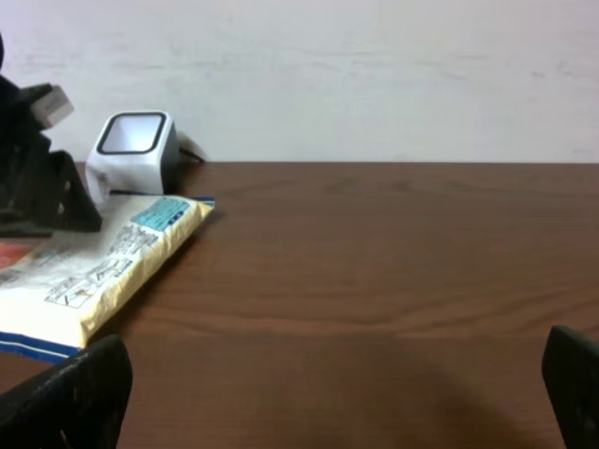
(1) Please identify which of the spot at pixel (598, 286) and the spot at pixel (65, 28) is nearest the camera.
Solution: Pretty sure it's the spot at pixel (598, 286).
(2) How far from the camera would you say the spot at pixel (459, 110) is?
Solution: I'd say 0.553 metres.
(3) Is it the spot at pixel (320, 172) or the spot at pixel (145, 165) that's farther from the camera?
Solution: That would be the spot at pixel (320, 172).
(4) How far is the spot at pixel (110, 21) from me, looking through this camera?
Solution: It's about 0.535 metres away.
